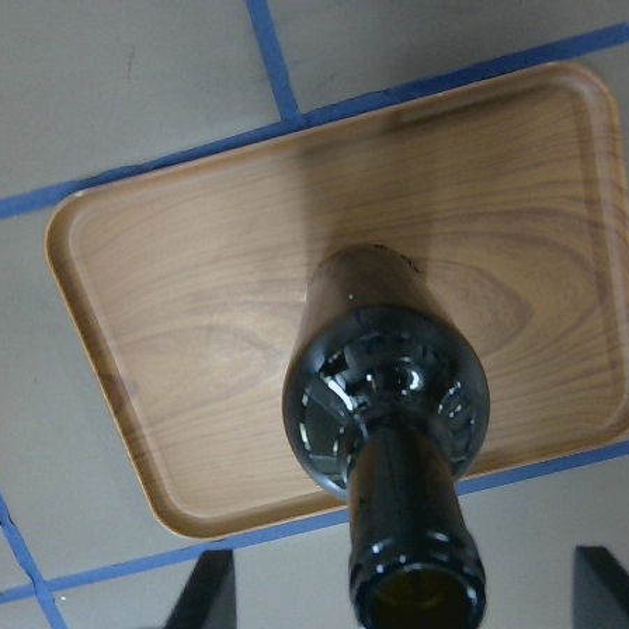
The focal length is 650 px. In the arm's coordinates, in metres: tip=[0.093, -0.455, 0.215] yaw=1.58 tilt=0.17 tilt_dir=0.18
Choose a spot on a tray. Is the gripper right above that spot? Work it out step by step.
Tray: at (492, 181)
Going straight down, the gripper lands at: (401, 572)
Gap right in the image ≈ 0.072 m
Gap up in the image ≈ 0.082 m
Image right, in the arm's axes = (cos(yaw), sin(yaw)) = (cos(1.58), sin(1.58)) = (-0.009, 1.000)
Image up, in the arm's axes = (-sin(yaw), cos(yaw)) = (-1.000, -0.009)
Move = gap right × image right + gap up × image up = 0.072 × (-0.009, 1.000) + 0.082 × (-1.000, -0.009) = (-0.083, 0.071) m
Goal = tip + move = (0.093, -0.455) + (-0.083, 0.071) = (0.010, -0.384) m
Length of the move = √((-0.083)² + 0.071²) = 0.109 m
Lined up (within 0.02 m)? 0.109 ≥ 0.02, so no
